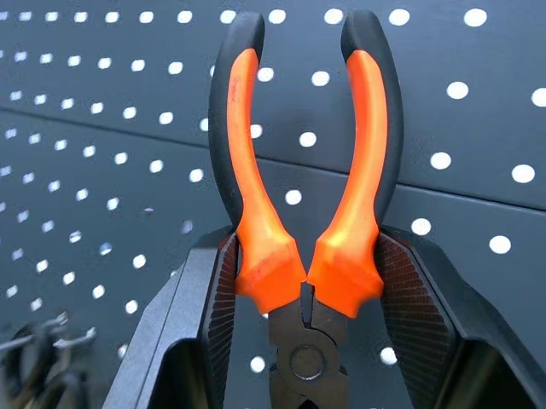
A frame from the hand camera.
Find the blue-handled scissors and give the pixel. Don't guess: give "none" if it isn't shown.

none

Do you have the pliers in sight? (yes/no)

yes

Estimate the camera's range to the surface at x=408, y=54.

approx. 12.7 cm

